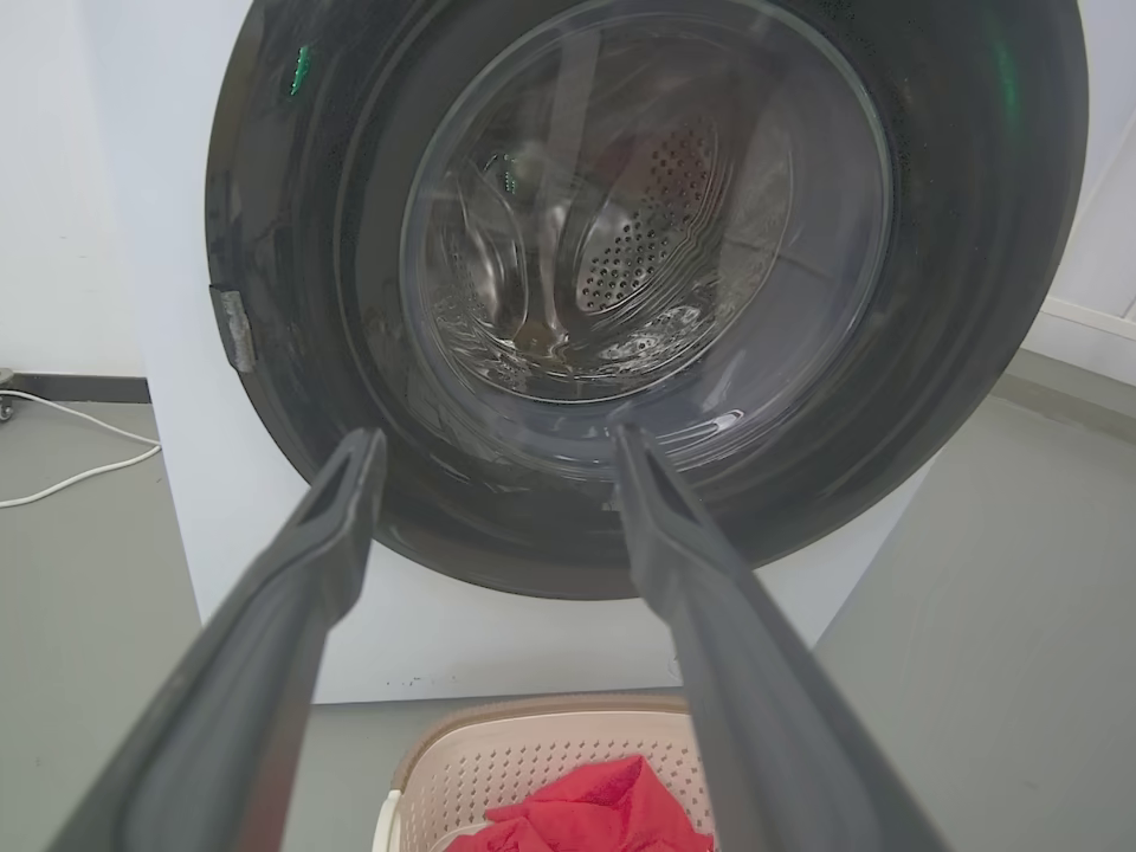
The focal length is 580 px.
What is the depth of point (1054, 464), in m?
1.18
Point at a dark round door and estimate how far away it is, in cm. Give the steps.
Location: (938, 297)
Edge pixels: (212, 300), (1041, 300)
Apparent span = 1041 - 212 = 829 px
True span ≈ 50.0 cm
Depth = focal length · true span / apparent span = 580 · 50.0 / 829 = 35.0 cm
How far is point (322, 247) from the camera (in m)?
0.32
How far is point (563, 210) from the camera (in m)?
0.40
